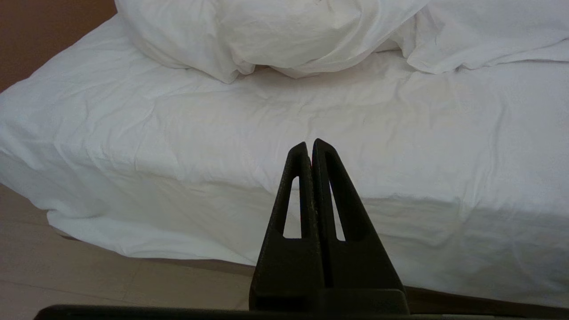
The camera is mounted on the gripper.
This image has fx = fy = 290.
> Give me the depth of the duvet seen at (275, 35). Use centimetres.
42.7cm
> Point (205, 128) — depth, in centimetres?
49.9cm
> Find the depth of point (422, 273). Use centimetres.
51.0cm
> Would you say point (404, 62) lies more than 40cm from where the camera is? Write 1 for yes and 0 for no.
1
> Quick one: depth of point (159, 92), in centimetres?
56.9cm
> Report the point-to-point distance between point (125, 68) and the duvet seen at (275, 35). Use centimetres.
38.8cm
